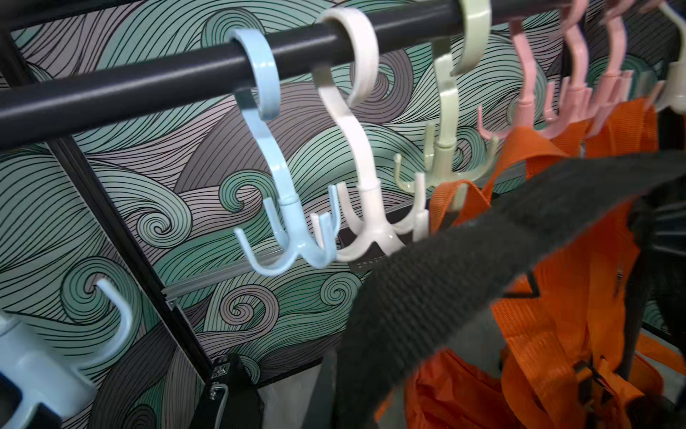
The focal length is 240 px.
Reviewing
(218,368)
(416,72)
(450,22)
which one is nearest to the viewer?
(450,22)

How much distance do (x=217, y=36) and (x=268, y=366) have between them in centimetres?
85.2

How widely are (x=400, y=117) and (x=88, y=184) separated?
2.395 feet

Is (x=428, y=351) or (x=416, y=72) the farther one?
(x=416, y=72)

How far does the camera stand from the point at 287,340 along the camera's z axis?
77.1 centimetres

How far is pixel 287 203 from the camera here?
0.13 m

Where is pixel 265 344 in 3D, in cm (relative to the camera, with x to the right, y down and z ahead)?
(-23.1, 36.9, 76.0)

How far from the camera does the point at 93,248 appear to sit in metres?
0.50

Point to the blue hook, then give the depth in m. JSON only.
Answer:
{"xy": [289, 222], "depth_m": 0.136}

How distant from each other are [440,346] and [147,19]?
2.266 feet

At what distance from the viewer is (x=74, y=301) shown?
433 mm

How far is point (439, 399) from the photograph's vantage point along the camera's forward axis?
7.2 centimetres

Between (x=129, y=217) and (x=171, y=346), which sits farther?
(x=171, y=346)

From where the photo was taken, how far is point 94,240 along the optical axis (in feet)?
1.67

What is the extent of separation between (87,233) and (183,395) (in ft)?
1.43

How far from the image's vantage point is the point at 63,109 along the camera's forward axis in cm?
9.2

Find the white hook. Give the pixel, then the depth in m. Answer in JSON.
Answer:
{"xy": [371, 207], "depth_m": 0.149}

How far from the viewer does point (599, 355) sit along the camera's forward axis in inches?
10.96

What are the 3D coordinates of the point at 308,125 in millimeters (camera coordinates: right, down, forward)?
(-75, -218, 596)
